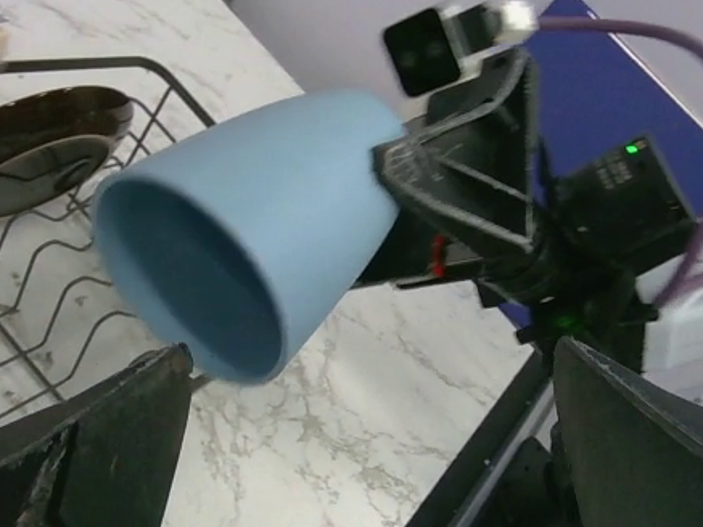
1. If the light-blue mug at (234, 236) were slid straight up to the top edge of the photo, would it still be in the left half?
yes
2. Which direction, right or left, would you tug the light-blue mug at (234, 236) to get it farther from the middle of the image?
left
